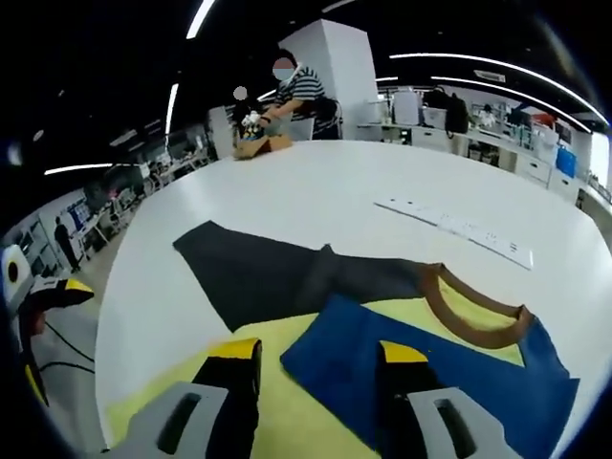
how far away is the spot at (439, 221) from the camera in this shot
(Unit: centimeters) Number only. 27.2
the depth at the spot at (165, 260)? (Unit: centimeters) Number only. 30.9
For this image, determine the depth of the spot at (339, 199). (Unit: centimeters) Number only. 37.8
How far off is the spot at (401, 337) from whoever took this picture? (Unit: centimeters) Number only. 14.1
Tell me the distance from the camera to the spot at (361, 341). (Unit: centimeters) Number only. 14.4
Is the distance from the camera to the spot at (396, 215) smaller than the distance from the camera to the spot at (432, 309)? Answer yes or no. No
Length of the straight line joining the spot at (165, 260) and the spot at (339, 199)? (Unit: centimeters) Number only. 35.7
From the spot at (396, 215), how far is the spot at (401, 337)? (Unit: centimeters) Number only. 21.4
